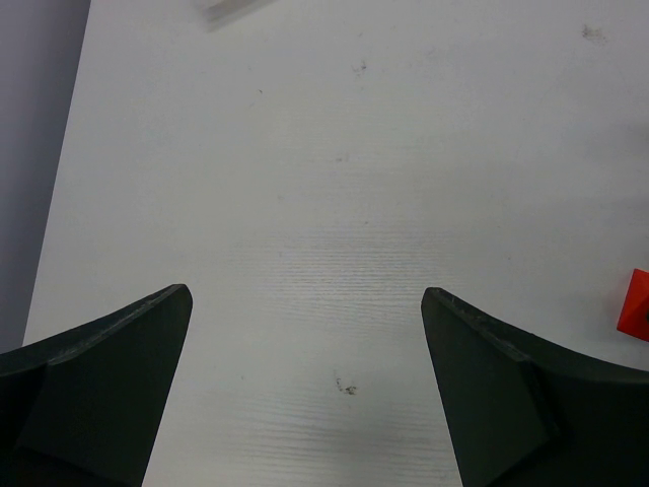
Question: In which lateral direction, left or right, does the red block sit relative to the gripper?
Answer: Pretty sure it's right.

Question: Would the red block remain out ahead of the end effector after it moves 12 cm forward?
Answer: No

